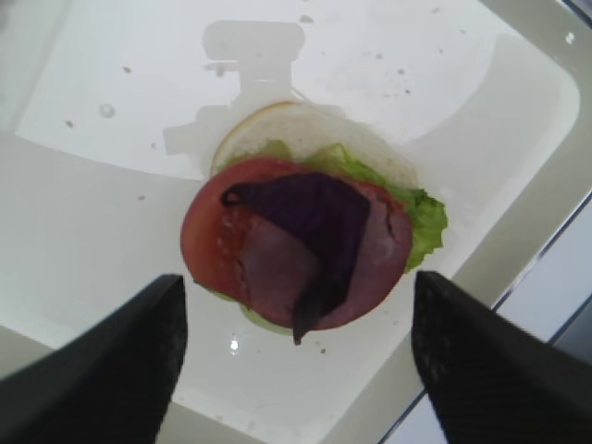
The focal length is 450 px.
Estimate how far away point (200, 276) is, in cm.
17.4
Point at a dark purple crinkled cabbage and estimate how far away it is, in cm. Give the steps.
Pixel: (321, 210)
Edge pixels: (282, 176), (345, 298)
Size in the image = √((345 - 282)² + (298 - 176)²) = 137 px
Actual size ≈ 4.6 cm
Distance = focal length × actual size / size in the image = 450 × 4.6 / 137 = 15.1 cm
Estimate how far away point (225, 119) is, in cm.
18.8
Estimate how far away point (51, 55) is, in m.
0.175
